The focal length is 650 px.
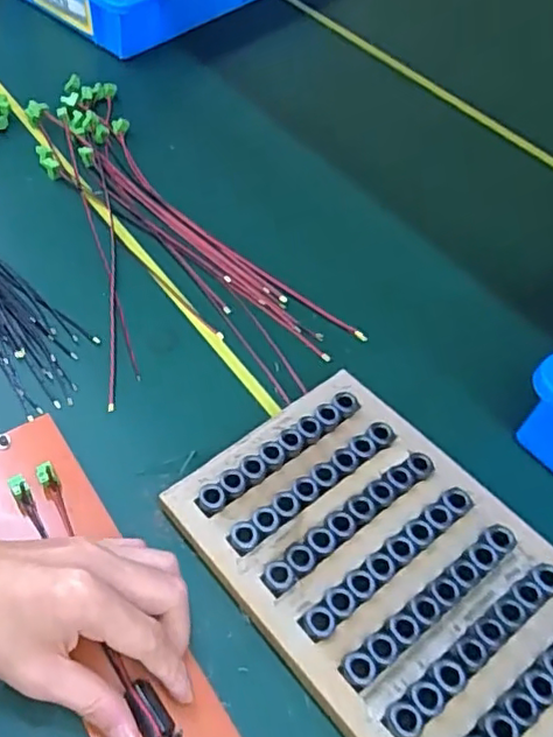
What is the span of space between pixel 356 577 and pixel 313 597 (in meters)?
0.028

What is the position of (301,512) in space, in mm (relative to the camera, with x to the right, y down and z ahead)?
(10, 91, 427)

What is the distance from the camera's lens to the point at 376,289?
63.9cm

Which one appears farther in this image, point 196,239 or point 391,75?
point 391,75

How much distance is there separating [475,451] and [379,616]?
0.171m

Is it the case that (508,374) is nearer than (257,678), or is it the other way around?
(257,678)

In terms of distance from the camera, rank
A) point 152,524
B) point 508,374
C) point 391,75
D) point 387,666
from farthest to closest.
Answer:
point 391,75
point 508,374
point 152,524
point 387,666

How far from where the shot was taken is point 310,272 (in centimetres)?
65.8

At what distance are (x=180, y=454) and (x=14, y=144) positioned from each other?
40.5 cm

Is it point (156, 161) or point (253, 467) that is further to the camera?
point (156, 161)

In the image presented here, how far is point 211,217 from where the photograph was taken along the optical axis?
68.1 cm

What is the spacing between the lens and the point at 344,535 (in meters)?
0.422

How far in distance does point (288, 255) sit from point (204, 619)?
1.254 feet

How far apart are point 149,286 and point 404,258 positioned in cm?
24.0

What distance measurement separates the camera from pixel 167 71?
0.747m

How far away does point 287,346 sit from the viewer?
55.0 centimetres

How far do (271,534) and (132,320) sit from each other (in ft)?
0.725

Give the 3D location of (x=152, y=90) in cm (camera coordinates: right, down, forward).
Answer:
(-14.7, -31.8, 72.5)

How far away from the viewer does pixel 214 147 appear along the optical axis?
68.6 cm

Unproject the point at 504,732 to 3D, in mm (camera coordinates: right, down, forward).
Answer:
(110, 188, 372)

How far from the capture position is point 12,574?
1.034 ft

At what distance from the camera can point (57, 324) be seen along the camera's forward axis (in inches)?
20.11

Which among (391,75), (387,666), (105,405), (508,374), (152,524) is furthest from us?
(391,75)
